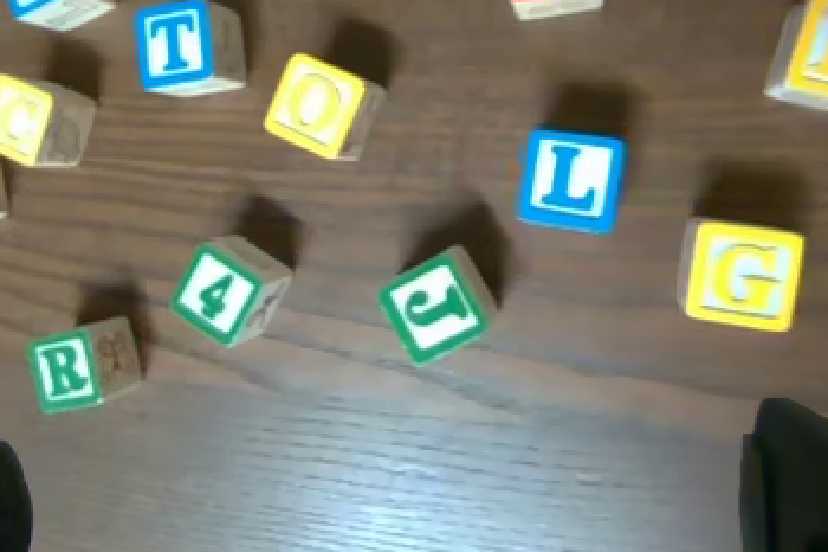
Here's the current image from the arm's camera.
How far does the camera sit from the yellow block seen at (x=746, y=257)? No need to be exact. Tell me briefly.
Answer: Looks like 23 centimetres.
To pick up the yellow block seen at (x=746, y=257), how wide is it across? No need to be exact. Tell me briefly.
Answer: Around 3 centimetres, I'd say.
